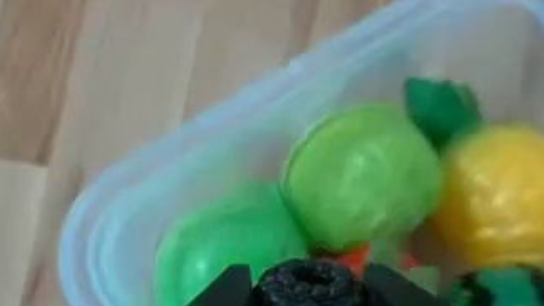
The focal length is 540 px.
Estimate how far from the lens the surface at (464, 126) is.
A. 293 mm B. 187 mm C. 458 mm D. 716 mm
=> B
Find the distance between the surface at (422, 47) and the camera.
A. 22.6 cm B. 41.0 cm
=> A
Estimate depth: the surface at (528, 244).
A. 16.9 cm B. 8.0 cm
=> A
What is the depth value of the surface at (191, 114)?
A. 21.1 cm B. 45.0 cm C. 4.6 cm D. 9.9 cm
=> A
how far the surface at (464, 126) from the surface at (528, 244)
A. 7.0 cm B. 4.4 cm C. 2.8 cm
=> B
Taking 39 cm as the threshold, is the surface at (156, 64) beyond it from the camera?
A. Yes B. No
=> B
